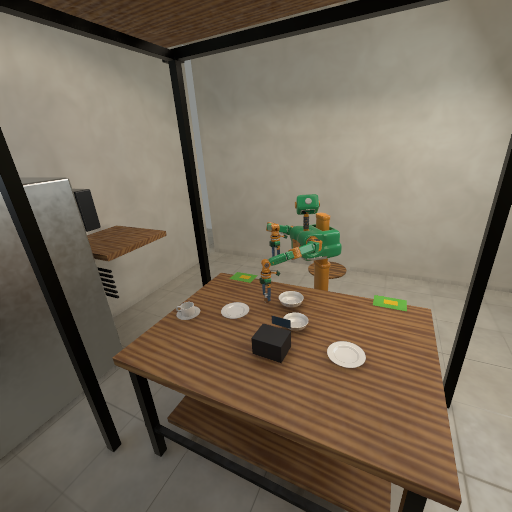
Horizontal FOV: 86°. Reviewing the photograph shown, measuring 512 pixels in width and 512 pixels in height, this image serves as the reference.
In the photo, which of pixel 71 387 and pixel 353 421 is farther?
pixel 71 387

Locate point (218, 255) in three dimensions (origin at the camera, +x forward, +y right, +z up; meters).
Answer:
(4.638, -0.634, 0.008)

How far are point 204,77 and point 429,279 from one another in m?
3.95

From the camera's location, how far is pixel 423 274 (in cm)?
343.4

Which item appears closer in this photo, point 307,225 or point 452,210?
point 307,225

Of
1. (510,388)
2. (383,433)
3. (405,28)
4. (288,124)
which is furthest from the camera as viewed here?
(288,124)

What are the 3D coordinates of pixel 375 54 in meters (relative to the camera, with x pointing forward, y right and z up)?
(2.835, 1.235, 2.083)

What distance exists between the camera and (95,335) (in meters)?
2.20

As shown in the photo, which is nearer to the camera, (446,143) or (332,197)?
(446,143)

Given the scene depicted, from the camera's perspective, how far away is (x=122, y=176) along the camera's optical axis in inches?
117.98

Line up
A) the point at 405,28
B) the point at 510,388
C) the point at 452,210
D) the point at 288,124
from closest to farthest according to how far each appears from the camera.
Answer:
1. the point at 510,388
2. the point at 405,28
3. the point at 452,210
4. the point at 288,124

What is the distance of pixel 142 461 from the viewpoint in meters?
1.67

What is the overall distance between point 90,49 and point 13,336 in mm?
2554

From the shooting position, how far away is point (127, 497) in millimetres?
1502

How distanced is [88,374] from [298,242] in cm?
152.4

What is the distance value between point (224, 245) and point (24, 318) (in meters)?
3.11

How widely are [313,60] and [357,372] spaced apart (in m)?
3.30

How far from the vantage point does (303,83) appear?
322.2cm

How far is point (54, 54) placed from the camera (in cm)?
229.0

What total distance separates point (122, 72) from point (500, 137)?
12.591 feet

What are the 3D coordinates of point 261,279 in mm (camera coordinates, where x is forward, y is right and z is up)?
(1731, 35, -148)

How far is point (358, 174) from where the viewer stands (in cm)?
333.0

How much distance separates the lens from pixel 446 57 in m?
2.61
